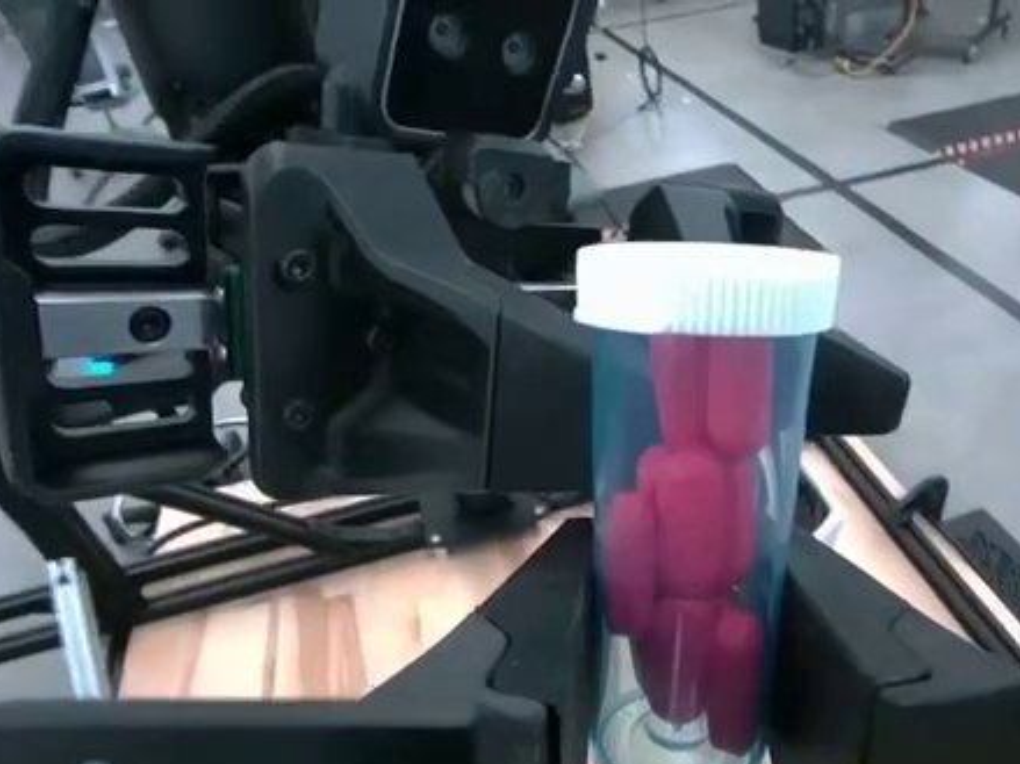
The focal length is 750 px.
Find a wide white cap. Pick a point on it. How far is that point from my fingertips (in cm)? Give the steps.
Where the fingertips would meet: at (658, 552), depth ≈ 10.9 cm
Wide white cap: at (700, 289), depth ≈ 7.2 cm
Ahead = object depth − fingertip depth = 7.2 − 10.9 = -3.7 cm
Right of the fingertips ≈ 0.0 cm
Down from the fingertips ≈ -3.1 cm
Distance = √(ahead² + right² + down²) = √((-3.7)² + 0.0² + (-3.1)²) = 4.8 cm
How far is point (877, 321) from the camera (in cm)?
265.4
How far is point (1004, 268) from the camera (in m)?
2.839
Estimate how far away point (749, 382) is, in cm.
7.5
